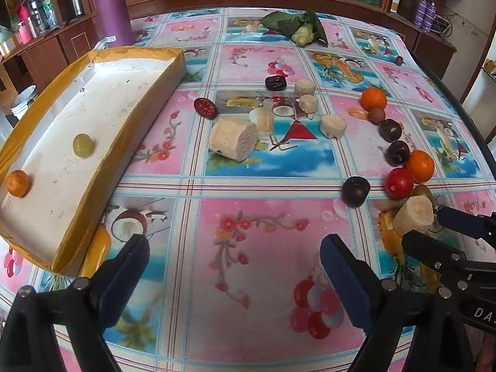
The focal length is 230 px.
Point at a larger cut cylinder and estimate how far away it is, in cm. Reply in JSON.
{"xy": [234, 139], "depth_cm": 18.3}
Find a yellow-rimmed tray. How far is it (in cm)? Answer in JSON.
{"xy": [134, 111], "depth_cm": 18.9}
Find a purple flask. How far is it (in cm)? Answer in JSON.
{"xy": [110, 0], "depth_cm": 29.4}
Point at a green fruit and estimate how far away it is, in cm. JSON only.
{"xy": [83, 145], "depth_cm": 20.0}
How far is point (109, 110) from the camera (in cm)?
25.5
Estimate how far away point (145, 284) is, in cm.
14.2
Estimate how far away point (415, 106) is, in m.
0.265
